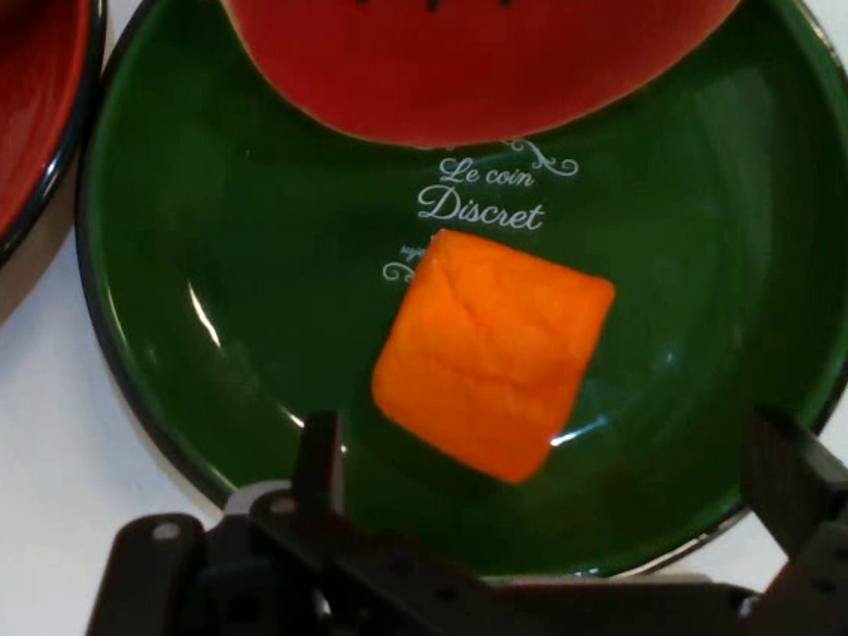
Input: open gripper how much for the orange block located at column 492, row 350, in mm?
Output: ~48 millimetres
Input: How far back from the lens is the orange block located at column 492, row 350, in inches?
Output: ~8.6 inches
